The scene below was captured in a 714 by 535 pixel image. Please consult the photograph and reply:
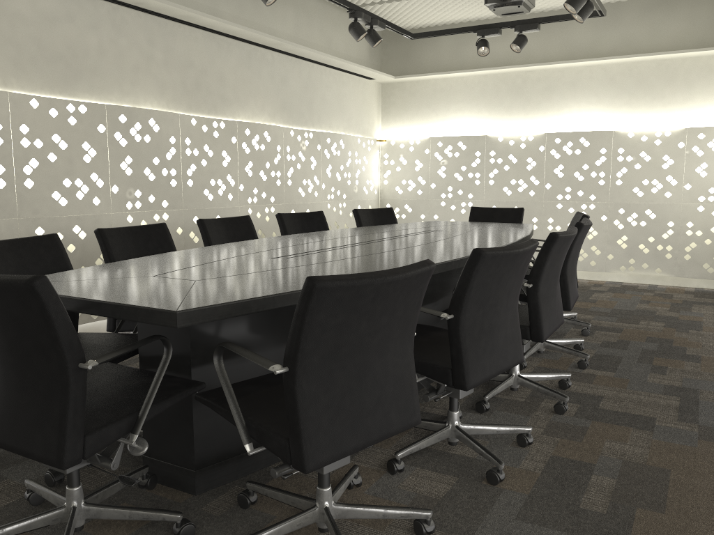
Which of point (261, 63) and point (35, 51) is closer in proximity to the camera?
point (35, 51)

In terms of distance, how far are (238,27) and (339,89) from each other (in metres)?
1.87

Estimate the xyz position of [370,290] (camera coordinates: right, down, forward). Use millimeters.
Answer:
(30, 50, 1377)

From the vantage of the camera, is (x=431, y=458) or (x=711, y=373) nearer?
(x=431, y=458)

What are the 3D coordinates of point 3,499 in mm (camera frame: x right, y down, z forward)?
(-1066, 702, 1867)

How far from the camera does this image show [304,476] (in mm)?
2008

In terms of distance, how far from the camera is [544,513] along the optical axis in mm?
1786

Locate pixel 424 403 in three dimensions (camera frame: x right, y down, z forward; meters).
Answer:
(0.29, 0.59, 2.67)

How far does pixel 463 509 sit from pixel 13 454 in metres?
1.56

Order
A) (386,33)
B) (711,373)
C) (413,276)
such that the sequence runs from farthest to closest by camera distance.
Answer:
1. (386,33)
2. (711,373)
3. (413,276)

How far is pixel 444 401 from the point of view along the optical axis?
2.70 meters

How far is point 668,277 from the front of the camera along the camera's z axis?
223 inches

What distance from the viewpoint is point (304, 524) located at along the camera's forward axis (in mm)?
1610

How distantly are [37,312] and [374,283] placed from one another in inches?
28.8

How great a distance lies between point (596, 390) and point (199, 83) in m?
3.33

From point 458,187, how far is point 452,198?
0.42 feet

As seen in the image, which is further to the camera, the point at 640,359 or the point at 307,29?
the point at 307,29

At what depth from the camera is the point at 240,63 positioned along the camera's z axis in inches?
189

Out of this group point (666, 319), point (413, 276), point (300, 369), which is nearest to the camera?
point (300, 369)

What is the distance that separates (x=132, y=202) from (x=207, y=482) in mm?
2489

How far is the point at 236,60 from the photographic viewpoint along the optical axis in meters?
4.76

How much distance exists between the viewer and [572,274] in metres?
3.16

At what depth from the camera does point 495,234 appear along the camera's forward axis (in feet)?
11.4
